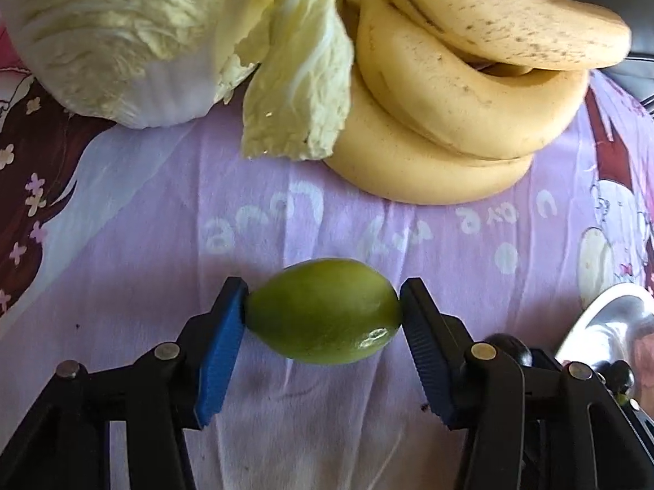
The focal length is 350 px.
I'd like the real length of the green fruit at x=321, y=312, please. Reply in plain English. -> Measured end to end, the green fruit at x=321, y=312 is approximately 2in.
Can you tell how far the pink cartoon cloth at x=35, y=235 is from the camera? Reply in plain English. -> Relative to the camera, the pink cartoon cloth at x=35, y=235 sits at a depth of 5in.
Give the depth of the green fruit at x=321, y=312 relative to the camera. Reply in plain English. -> Measured from the camera, the green fruit at x=321, y=312 is 4in away.
